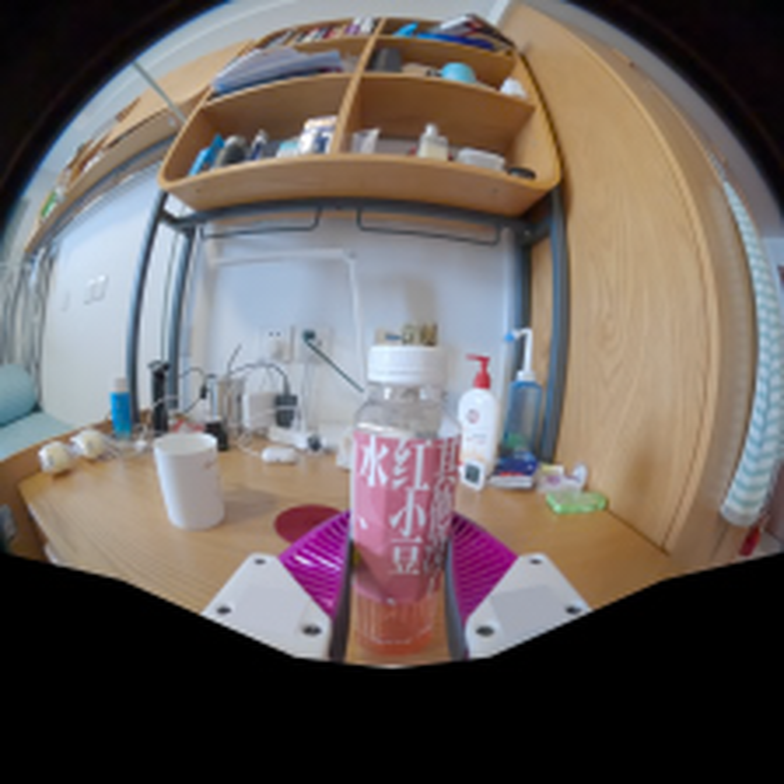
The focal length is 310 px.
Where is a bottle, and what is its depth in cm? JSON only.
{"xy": [404, 477], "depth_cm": 10.5}
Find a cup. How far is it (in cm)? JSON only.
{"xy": [187, 463], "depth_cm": 23.2}
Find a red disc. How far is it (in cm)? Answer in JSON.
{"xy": [292, 523], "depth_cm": 29.6}
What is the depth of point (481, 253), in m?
0.668
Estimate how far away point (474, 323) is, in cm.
68.6
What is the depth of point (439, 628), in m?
0.166
